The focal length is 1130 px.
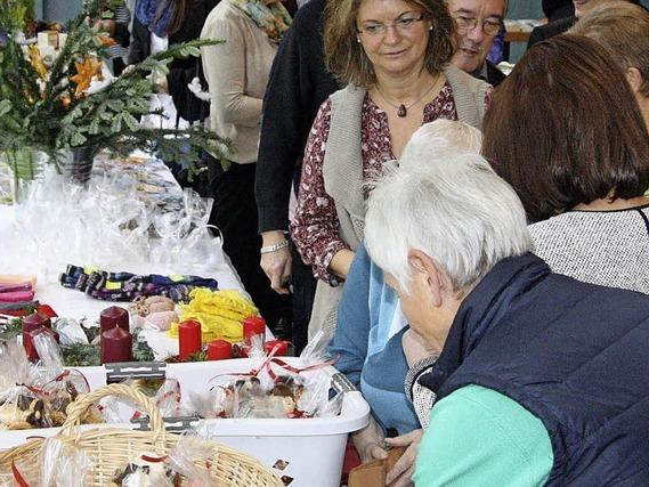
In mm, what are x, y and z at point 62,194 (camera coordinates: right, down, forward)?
(-794, -148, 3427)

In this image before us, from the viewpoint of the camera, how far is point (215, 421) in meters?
1.90

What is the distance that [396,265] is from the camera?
1551mm

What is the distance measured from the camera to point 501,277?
1463 mm

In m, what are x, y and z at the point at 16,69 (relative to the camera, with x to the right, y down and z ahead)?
(-0.95, -0.54, 3.49)

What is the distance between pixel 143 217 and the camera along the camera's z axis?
3446 millimetres

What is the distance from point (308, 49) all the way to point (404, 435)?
1.44 meters

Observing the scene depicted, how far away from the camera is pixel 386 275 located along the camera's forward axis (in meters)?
1.63

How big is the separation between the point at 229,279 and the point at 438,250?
178cm

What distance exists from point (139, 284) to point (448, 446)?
6.01 ft

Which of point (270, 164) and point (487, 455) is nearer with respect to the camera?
point (487, 455)

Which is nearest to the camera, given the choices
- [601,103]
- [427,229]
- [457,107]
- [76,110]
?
[427,229]

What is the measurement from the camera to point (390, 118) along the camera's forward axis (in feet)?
9.44

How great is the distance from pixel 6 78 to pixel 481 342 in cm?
247

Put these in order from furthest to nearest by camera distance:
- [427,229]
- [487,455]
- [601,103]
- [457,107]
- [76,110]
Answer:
[76,110]
[457,107]
[601,103]
[427,229]
[487,455]

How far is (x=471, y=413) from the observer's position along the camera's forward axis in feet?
4.31

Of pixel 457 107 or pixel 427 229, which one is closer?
pixel 427 229

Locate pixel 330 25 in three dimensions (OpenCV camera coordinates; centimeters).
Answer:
(1, -56, 293)

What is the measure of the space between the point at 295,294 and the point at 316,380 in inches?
46.1

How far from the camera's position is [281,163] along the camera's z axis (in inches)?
129

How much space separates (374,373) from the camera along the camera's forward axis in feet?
7.42

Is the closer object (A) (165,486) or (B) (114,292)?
(A) (165,486)

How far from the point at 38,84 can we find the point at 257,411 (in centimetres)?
189
